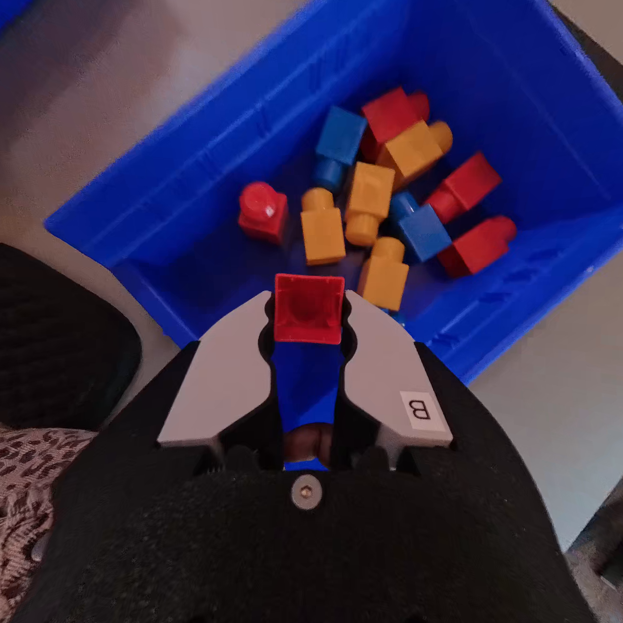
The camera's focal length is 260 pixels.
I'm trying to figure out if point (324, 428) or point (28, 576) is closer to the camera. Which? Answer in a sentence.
Point (324, 428) is in front.
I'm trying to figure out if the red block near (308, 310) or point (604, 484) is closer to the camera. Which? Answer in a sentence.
The red block near (308, 310) is in front.
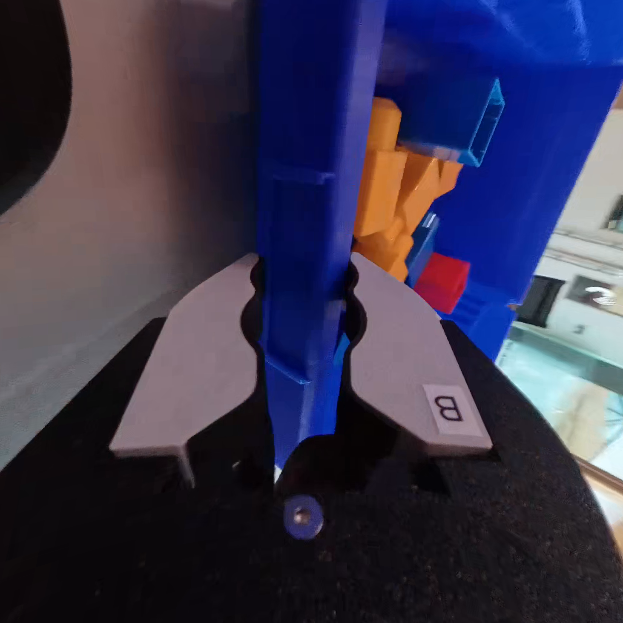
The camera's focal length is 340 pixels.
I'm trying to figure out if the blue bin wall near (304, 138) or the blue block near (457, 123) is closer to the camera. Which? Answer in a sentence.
The blue bin wall is in front.
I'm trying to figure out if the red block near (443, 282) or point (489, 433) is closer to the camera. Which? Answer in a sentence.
Point (489, 433) is in front.
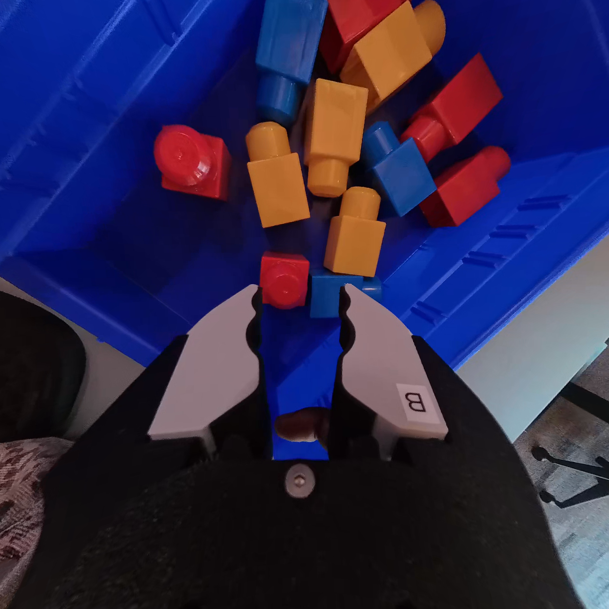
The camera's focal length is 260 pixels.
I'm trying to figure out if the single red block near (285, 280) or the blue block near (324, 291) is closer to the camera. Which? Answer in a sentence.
The single red block is in front.
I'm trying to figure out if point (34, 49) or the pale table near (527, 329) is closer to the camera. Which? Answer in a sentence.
Point (34, 49) is in front.
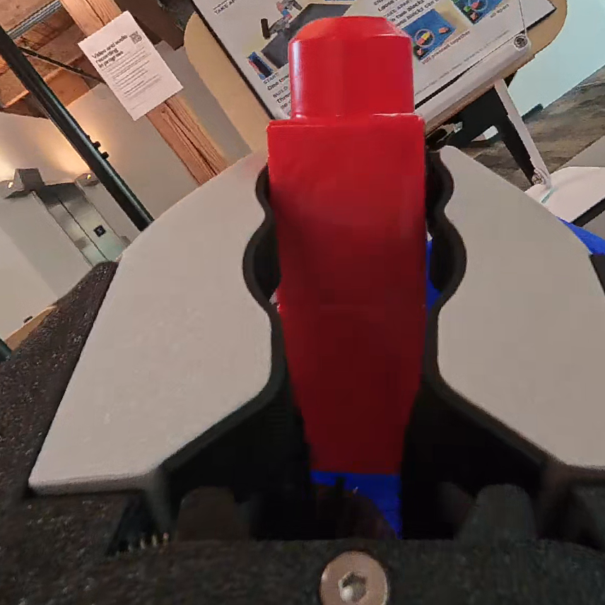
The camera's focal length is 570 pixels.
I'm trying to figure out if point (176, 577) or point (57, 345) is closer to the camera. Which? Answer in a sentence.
Point (176, 577) is in front.
